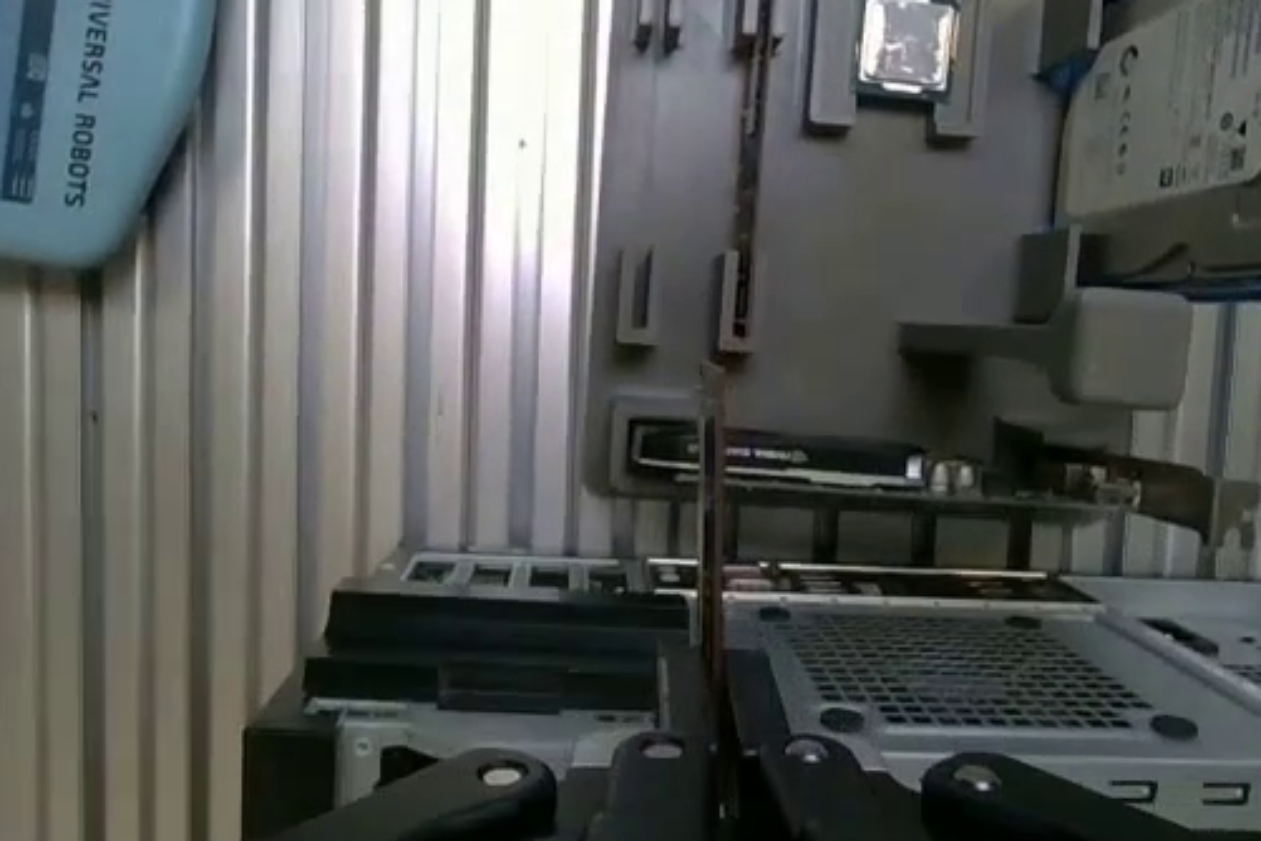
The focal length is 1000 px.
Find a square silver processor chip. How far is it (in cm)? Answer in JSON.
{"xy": [904, 44], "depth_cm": 35.4}
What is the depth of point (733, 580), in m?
0.350
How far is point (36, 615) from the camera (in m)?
0.372
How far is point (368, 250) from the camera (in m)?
0.367
